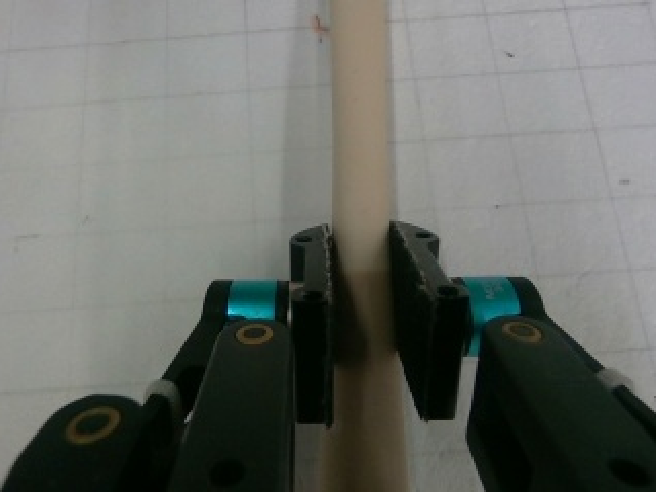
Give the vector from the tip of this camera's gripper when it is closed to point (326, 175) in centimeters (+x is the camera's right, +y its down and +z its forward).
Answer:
(-0.5, -2.6, 0.8)

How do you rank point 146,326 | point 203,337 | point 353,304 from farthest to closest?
point 146,326
point 353,304
point 203,337

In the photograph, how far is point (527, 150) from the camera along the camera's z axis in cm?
12.3

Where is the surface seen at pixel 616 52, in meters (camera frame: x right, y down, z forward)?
(0.083, -0.056, 0.130)

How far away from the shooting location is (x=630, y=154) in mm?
123

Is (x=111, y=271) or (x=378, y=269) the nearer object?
(x=378, y=269)

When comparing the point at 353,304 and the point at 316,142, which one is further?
the point at 316,142

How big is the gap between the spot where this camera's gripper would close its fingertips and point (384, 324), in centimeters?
2.6

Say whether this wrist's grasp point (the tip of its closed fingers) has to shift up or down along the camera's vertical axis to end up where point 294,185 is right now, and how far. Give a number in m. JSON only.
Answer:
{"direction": "up", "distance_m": 0.023}

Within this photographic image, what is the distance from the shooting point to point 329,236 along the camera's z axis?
98 mm

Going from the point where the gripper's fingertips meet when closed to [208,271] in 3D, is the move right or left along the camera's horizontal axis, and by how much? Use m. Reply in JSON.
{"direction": "left", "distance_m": 0.036}

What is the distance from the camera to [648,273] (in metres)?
0.115

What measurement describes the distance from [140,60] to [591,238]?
13.5 cm

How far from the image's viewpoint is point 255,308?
0.241ft

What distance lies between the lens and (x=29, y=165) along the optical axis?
12.1 cm

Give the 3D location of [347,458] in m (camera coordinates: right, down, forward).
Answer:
(0.004, 0.040, 0.084)

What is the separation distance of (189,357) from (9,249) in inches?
3.33

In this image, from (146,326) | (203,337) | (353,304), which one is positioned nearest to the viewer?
(203,337)

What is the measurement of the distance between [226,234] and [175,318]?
0.025 meters

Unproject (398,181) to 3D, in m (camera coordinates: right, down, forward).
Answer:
(0.019, -0.017, 0.121)

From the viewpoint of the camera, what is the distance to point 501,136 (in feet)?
0.407

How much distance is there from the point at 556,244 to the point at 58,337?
0.424 ft

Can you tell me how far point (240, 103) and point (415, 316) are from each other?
8.2 cm

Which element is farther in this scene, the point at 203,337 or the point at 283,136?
the point at 283,136

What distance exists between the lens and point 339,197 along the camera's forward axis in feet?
0.325

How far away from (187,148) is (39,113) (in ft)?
0.150

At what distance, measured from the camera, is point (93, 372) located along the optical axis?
108 millimetres
